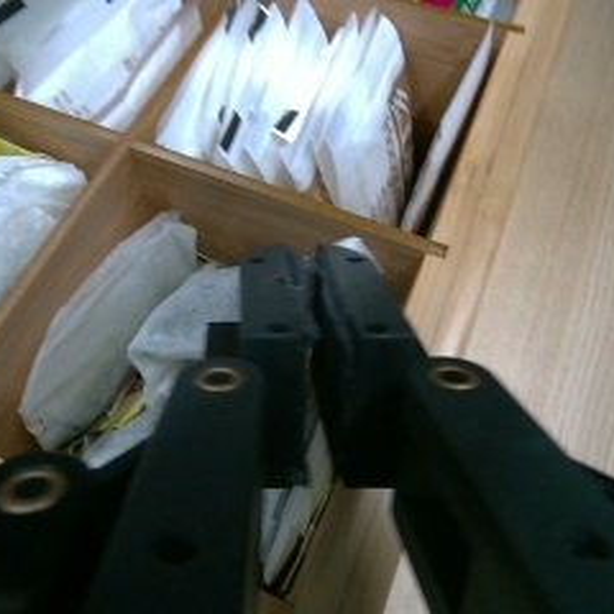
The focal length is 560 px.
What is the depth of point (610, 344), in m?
0.176
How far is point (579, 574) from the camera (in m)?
0.046
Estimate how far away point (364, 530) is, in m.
0.083
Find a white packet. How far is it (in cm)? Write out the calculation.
Position in the image: (80, 369)
Edge pixels: (35, 433), (175, 213)
Size in pixels = sqrt((175 - 35)^2 + (433 - 213)^2) = 261 px
Actual size ≈ 5.8 cm
Depth = focal length * actual size / size in pixels = 560 * 5.8 / 261 = 12.4 cm
